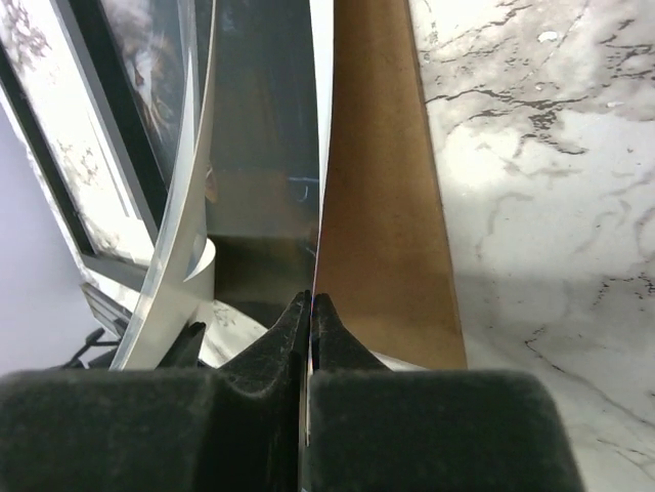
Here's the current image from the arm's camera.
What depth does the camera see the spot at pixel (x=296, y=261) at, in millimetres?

194 millimetres.

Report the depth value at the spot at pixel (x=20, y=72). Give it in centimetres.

43.3 centimetres.

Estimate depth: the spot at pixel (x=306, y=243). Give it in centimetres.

18.2 centimetres.

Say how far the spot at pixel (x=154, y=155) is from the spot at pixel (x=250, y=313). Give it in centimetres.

11.8 centimetres.

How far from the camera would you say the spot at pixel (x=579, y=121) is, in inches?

3.5 inches.

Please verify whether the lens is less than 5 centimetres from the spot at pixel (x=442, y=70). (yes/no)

No.

